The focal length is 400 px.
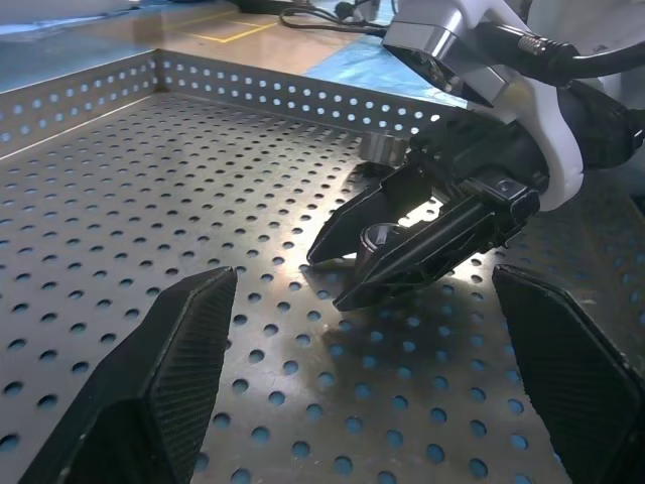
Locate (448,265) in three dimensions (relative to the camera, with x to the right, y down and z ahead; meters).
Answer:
(0.052, 0.008, 0.164)

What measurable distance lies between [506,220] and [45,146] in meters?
0.298

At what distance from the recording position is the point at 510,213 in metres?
0.150

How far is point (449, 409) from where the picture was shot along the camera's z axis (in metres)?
0.151

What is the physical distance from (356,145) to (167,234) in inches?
7.27

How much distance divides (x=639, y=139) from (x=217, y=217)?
0.212 meters

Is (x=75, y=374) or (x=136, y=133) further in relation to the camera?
(x=136, y=133)

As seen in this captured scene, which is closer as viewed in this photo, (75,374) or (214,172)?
(75,374)

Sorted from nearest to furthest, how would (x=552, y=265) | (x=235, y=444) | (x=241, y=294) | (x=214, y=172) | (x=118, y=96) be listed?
1. (x=235, y=444)
2. (x=241, y=294)
3. (x=552, y=265)
4. (x=214, y=172)
5. (x=118, y=96)

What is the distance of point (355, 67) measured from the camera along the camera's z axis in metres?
0.536

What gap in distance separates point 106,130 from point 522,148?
0.295 metres

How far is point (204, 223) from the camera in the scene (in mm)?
229

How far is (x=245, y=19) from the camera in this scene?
734 mm

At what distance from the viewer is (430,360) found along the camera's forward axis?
169 millimetres

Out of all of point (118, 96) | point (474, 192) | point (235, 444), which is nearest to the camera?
point (235, 444)

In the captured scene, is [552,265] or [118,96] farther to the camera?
[118,96]

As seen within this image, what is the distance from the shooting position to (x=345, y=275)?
8.17 inches

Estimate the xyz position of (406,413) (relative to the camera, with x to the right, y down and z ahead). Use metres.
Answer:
(0.032, 0.063, 0.149)

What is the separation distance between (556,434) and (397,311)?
0.114 m

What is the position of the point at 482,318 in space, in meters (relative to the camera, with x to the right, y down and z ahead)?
(0.077, 0.035, 0.191)

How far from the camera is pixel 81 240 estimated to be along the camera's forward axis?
0.669 ft

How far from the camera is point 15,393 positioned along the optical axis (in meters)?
0.140

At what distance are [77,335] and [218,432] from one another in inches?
2.90
